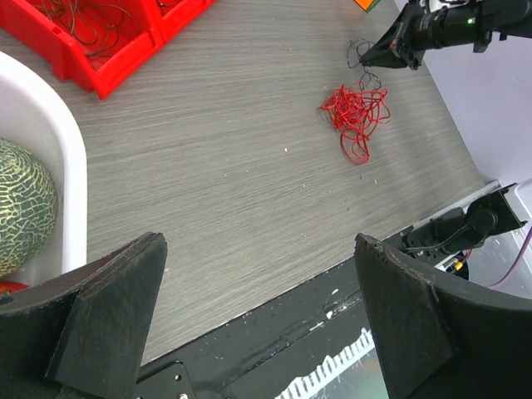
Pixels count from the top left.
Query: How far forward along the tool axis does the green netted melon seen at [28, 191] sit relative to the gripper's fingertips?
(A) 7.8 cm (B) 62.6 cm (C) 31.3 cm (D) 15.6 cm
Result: (A)
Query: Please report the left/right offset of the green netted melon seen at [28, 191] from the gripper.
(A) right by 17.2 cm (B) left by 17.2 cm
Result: (B)
